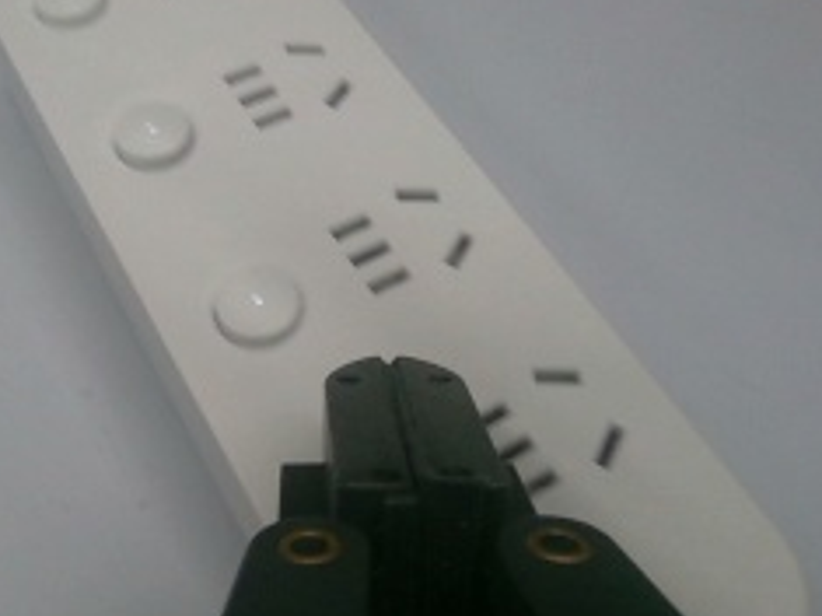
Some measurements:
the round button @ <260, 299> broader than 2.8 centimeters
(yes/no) No
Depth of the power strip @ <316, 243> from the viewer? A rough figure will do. Roughly 13 centimeters
